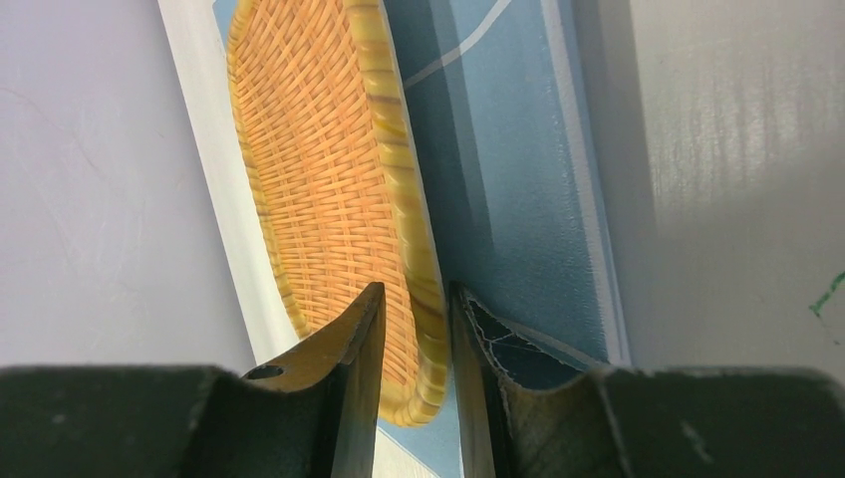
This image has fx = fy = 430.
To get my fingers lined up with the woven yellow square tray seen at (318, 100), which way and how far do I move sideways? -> left by 45 mm
